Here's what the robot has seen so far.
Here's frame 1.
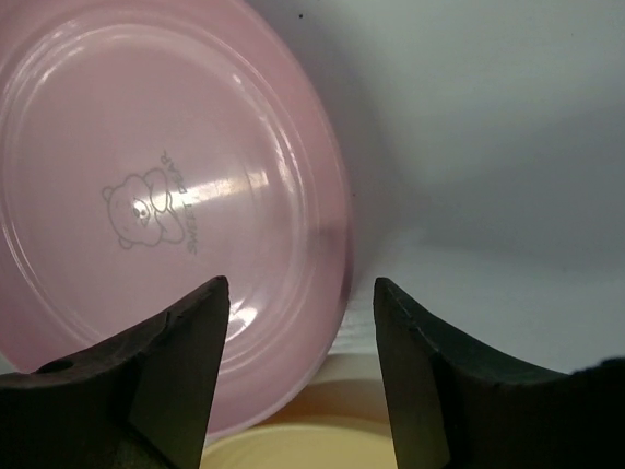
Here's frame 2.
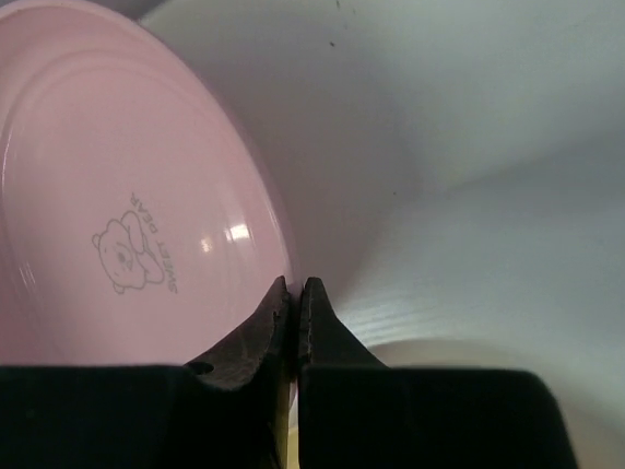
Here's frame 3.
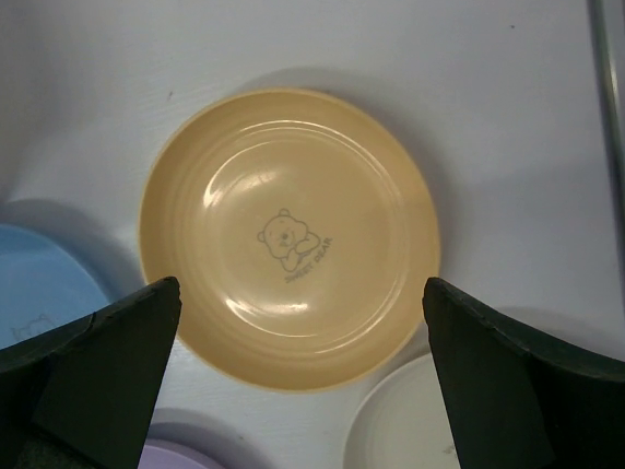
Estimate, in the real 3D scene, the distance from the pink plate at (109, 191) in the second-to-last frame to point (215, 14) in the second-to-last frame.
91 millimeters.
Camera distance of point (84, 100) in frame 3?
306 millimeters.
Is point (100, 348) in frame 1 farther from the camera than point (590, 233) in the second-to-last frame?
No.
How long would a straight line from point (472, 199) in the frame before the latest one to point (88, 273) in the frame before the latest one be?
174 millimeters.
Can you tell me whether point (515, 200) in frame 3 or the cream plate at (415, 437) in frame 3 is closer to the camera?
Point (515, 200) in frame 3.
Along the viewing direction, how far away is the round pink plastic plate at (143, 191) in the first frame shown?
188 millimeters.
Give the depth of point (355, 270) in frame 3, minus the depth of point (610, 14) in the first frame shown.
159 millimeters.
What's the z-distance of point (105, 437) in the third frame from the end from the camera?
65 millimeters.
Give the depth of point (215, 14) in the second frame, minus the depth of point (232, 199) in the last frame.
-105 millimeters.
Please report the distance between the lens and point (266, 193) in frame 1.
173 millimeters.
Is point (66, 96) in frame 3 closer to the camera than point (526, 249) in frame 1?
No.
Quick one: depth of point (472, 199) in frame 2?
173 millimeters.
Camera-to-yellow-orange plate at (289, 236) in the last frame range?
293 millimeters.
